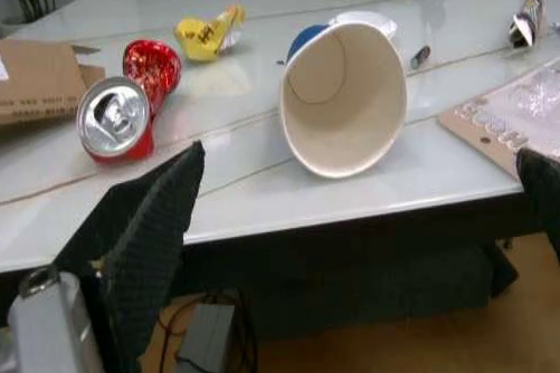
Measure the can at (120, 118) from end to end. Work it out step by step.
Real size ≈ 5.5 cm
Edges: (77, 122), (151, 116)
Apparent size = √((151 − 77)² + (122 − 116)²) = 74 px
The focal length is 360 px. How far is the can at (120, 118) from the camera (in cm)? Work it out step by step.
Depth = focal length × real size ÷ apparent size = 360 × 5.5 ÷ 74 = 26.8 cm
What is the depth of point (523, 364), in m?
1.046
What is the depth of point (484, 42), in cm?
49.0
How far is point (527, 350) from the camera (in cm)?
108.0
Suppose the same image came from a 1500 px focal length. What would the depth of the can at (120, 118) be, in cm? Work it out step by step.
Depth = focal length × real size ÷ apparent size = 1500 × 5.5 ÷ 74 = 111.5 cm
